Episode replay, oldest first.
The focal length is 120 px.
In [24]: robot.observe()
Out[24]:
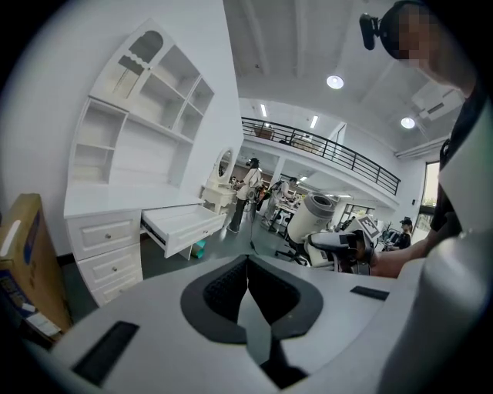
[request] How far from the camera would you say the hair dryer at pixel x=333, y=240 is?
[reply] 0.18m
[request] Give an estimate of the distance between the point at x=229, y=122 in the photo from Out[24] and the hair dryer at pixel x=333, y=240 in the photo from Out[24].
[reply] 2.26m
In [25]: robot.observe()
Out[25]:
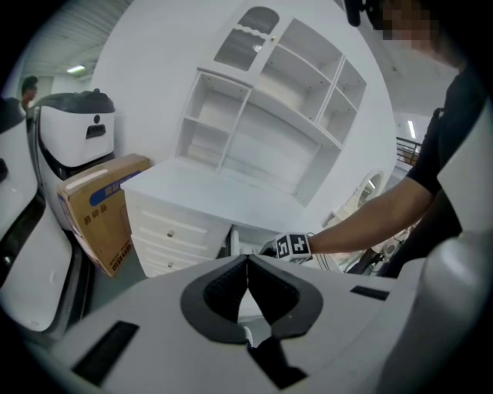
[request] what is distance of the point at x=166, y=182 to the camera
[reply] 0.39m
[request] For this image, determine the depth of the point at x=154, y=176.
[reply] 0.38m
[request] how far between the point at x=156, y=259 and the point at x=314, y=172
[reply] 1.18m
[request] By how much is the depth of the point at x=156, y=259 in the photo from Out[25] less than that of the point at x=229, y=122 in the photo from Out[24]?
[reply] 1.41m
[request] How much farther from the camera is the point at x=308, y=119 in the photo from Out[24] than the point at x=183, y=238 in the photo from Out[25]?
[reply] 4.28m
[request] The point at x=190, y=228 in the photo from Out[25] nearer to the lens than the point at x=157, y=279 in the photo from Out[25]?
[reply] no
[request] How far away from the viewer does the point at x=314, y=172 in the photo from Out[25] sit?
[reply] 0.84m
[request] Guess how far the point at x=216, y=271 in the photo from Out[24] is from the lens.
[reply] 0.07m
